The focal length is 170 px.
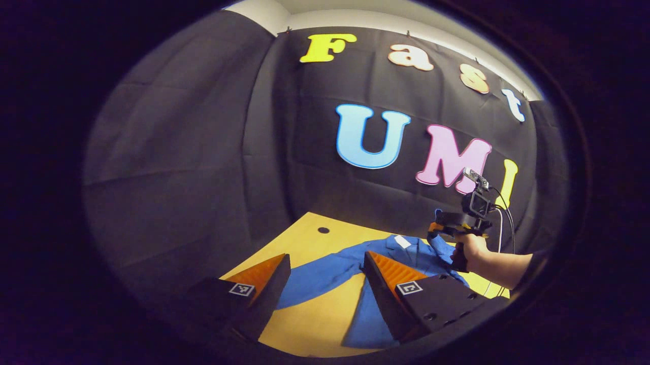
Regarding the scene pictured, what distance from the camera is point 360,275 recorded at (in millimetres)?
414

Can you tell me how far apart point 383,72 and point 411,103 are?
204 mm

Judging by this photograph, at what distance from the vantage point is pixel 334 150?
69.0 centimetres

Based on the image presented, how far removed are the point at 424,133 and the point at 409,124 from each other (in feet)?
0.251

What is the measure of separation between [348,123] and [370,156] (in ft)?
0.603

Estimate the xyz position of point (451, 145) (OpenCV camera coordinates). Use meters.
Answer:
(0.541, -0.197, 0.514)

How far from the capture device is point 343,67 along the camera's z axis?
1.753 feet

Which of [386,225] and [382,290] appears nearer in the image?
[382,290]

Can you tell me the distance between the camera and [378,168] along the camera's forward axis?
2.147 ft

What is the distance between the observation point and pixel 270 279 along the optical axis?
0.296ft

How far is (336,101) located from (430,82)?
0.452 metres

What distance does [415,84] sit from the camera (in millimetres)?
478

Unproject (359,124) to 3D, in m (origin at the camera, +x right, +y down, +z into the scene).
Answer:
(0.147, -0.289, 0.621)

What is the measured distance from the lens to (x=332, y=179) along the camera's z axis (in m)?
0.733

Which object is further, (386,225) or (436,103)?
(386,225)

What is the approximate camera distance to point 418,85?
1.559 feet
